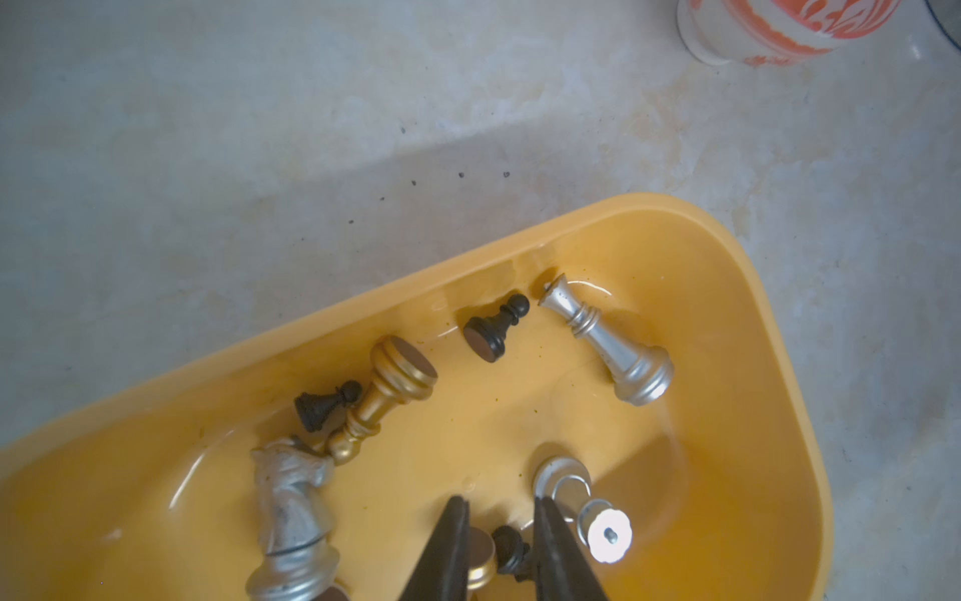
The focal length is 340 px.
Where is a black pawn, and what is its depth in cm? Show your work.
Position in the image: (485, 330)
Endpoints: (476, 354), (507, 299)
Apparent size = √((507 − 476)² + (354 − 299)²) = 63 px
Real size ≈ 2.7 cm
Distance from the camera = focal length × real size ÷ apparent size = 340 × 2.7 ÷ 63 = 14.6 cm
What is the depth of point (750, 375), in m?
0.131
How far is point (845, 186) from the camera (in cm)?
22.3
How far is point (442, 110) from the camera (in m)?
0.161
